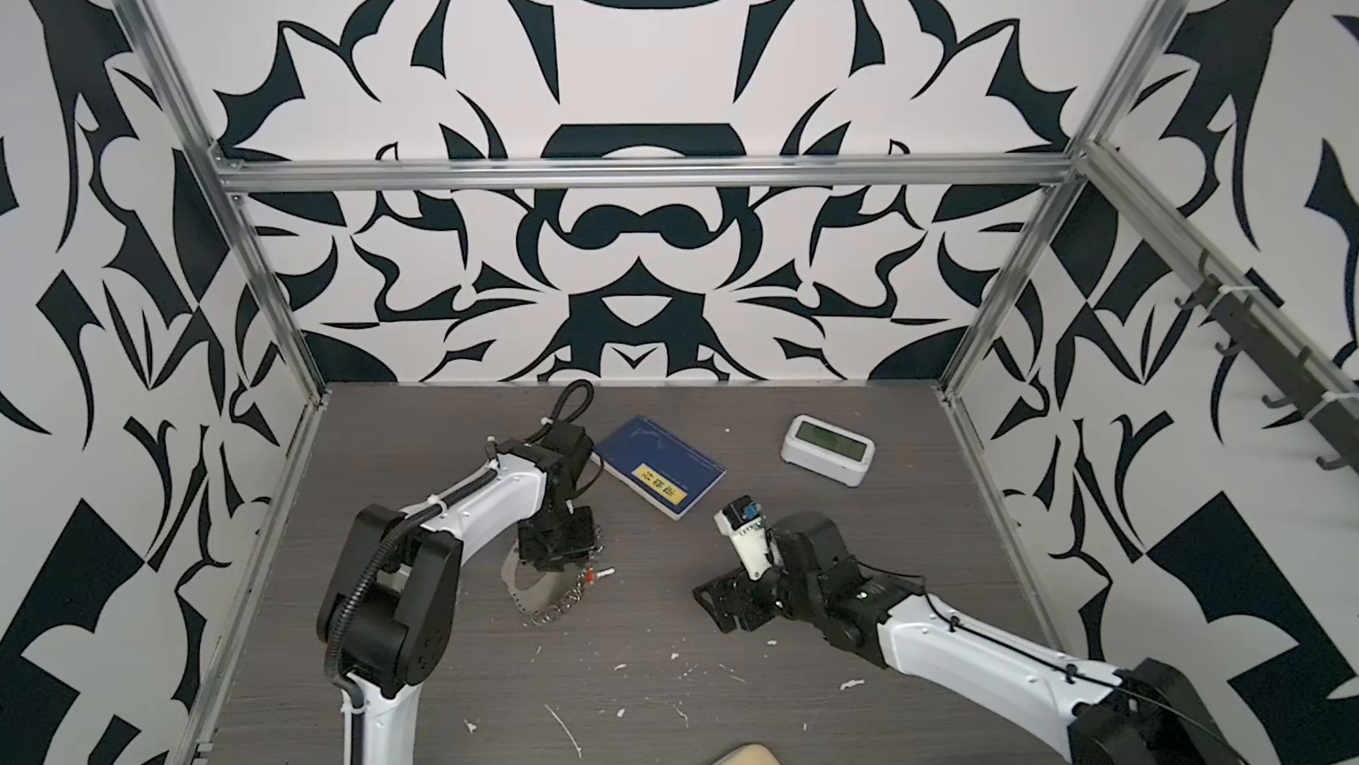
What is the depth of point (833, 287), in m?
1.128
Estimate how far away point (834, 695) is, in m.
0.880
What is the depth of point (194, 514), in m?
0.931
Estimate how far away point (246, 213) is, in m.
0.998
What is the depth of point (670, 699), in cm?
87.5
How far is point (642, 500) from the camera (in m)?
1.069
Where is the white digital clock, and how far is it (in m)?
(845, 456), 1.070 m
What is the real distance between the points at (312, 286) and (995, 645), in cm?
106.0
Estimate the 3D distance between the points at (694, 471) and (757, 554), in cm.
33.2
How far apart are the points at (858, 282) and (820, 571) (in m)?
0.633
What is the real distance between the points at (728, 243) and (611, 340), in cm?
26.9
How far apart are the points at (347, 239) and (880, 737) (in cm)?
103.0
